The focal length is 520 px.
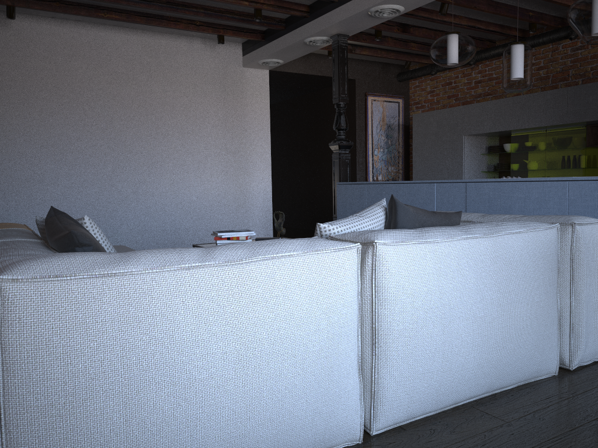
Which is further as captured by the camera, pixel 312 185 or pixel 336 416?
pixel 312 185

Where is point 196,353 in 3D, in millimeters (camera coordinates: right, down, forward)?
(-261, 321, 1318)

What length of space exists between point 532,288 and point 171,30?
220 inches

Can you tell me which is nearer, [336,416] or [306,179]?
[336,416]

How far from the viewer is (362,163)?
8.12 metres

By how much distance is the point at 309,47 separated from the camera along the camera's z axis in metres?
6.03

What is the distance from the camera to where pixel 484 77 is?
23.8 ft

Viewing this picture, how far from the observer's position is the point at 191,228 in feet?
22.1

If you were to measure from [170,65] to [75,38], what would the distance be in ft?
3.62

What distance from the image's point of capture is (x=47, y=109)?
5.79 meters

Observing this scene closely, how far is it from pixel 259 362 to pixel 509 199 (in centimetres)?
272

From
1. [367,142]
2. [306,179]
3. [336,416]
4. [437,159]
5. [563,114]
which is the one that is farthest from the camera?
[306,179]

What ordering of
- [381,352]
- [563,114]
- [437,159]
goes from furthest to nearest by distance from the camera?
[437,159] → [563,114] → [381,352]

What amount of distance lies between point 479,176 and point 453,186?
3.25 m

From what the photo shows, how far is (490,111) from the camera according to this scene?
638 cm

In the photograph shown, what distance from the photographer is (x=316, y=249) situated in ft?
5.11

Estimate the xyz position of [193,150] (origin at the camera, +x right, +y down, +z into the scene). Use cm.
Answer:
(-136, -99, 669)

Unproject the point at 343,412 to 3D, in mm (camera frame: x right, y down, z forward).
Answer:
(137, 575, 1604)

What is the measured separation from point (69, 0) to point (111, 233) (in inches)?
101

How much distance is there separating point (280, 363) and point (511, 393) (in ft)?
3.60

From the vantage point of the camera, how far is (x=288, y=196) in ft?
32.6

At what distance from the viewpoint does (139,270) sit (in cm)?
129

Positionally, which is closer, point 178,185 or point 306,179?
point 178,185
